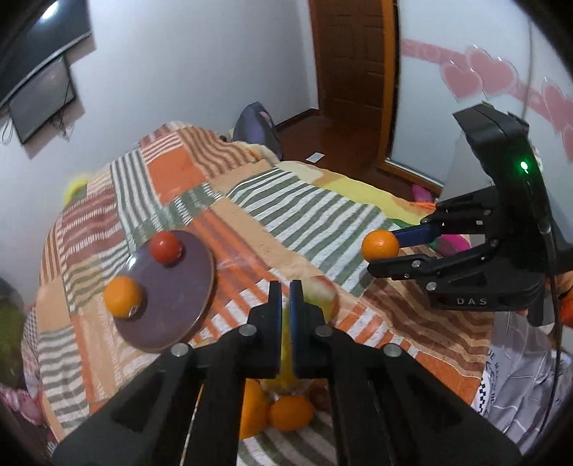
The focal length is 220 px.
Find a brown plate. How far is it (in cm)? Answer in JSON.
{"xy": [174, 308], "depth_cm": 25.0}
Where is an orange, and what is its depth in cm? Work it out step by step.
Position in the image: (380, 243)
Edges: (376, 229), (382, 259)
Span in pixels = sqrt((382 - 376)**2 + (259 - 229)**2) = 31 px
Actual span ~ 2.5 cm
Distance = focal length * actual span / span in pixels = 220 * 2.5 / 31 = 17.7 cm
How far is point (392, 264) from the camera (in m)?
0.157
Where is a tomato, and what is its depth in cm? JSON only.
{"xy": [164, 246], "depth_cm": 27.3}
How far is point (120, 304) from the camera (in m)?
0.219
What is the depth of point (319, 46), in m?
1.406
